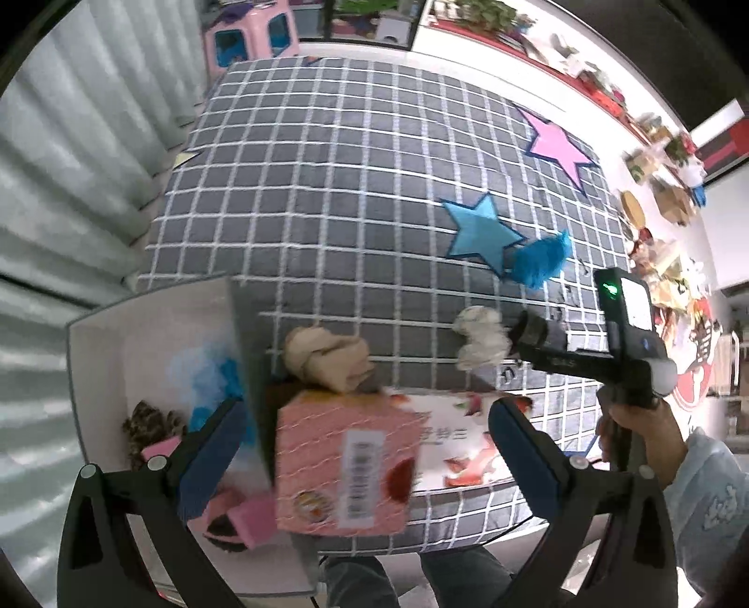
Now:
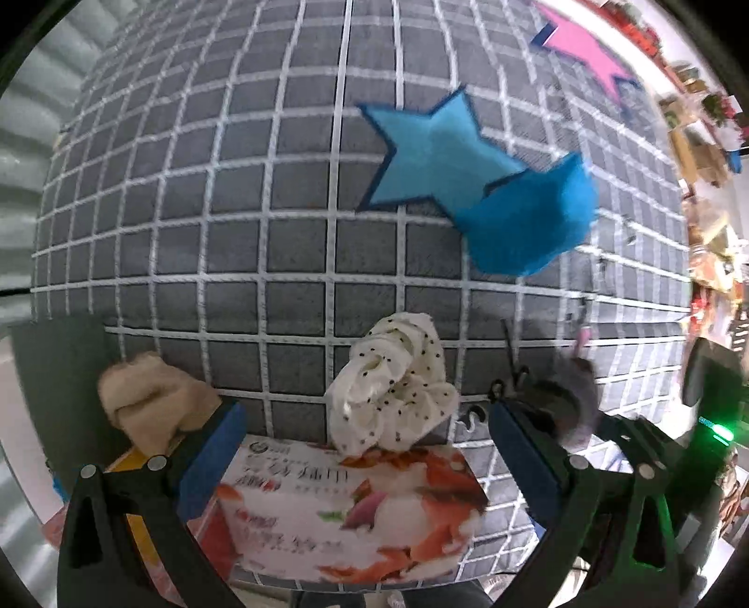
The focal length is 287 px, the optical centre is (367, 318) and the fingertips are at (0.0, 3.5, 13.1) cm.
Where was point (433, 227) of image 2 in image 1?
[480, 269]
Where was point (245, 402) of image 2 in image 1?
[381, 364]
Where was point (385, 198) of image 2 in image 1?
[458, 252]
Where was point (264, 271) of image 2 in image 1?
[399, 284]
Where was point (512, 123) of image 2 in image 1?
[514, 211]
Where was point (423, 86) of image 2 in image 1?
[469, 189]
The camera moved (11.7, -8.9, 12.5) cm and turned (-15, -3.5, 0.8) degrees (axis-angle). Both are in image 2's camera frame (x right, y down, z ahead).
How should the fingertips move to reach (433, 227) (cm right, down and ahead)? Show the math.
In image 1: (480, 269)
Lens distortion: too large to triangulate
Estimated depth ~ 17.4 cm
Right of the camera ~ 4.2 cm
Down from the camera ~ -5.8 cm
Offset = (right, down, depth) - fingertips = (4.2, -5.8, 17.4) - (0.0, 3.5, 13.1) = (4.2, -9.3, 4.3) cm
Between the fingers? no
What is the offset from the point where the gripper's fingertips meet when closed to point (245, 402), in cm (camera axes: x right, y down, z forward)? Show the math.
In image 1: (381, 364)
Lens distortion: too large to triangulate
Estimated depth ~ 17.8 cm
Right of the camera ~ -8.4 cm
Down from the camera ~ 5.8 cm
Offset = (right, down, depth) - fingertips = (-8.4, 5.8, 17.8) - (0.0, 3.5, 13.1) = (-8.4, 2.3, 4.7) cm
Between the fingers? no
